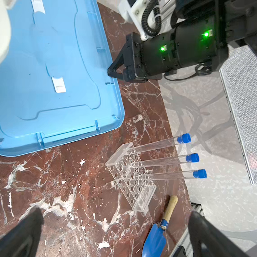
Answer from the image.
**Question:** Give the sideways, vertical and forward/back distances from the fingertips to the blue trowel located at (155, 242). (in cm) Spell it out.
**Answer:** right eleven centimetres, then down thirty-two centimetres, then forward seventeen centimetres

